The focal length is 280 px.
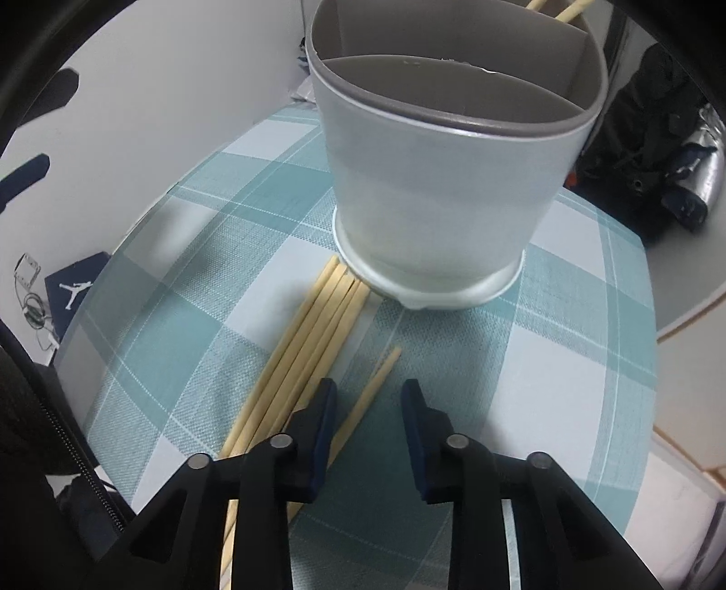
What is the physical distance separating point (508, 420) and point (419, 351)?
59mm

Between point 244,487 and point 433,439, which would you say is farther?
point 433,439

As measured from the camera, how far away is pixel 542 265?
0.534 ft

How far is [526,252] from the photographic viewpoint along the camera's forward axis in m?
0.168

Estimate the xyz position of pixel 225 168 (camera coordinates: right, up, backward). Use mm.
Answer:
(-138, 139, -210)

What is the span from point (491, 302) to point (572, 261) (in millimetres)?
88

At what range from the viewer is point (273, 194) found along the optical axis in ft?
0.625

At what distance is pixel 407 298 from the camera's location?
0.137 meters

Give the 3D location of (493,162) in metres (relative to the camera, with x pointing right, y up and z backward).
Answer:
(0.033, 0.042, -0.063)

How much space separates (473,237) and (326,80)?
0.243 feet

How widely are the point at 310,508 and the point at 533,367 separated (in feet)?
0.438

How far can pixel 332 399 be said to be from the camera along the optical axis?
107mm

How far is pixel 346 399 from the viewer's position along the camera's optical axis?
127 millimetres

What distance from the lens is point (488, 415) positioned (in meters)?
0.122

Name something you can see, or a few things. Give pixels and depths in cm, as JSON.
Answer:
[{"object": "checked worktop", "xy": [566, 363], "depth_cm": 13.3}, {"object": "single wooden chopstick", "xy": [369, 400], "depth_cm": 12.7}, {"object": "divided utensil holder", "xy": [435, 191], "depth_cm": 7.8}]

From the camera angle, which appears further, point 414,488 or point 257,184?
point 257,184

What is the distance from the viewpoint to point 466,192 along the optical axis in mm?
75

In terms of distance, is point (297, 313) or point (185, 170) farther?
point (185, 170)
